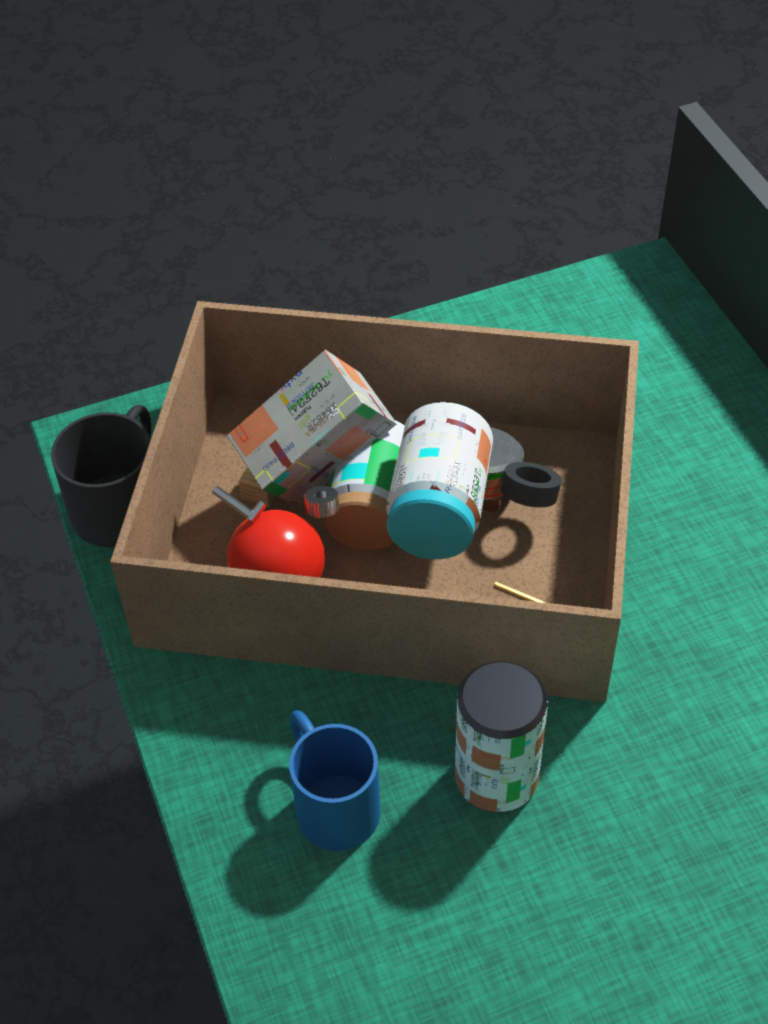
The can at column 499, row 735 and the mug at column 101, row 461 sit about 0.5 meters from each other.
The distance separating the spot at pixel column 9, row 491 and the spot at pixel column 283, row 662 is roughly 1.1 meters.
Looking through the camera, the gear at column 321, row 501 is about 1.2 meters away.
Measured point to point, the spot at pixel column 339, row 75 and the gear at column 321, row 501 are 1.9 meters apart.
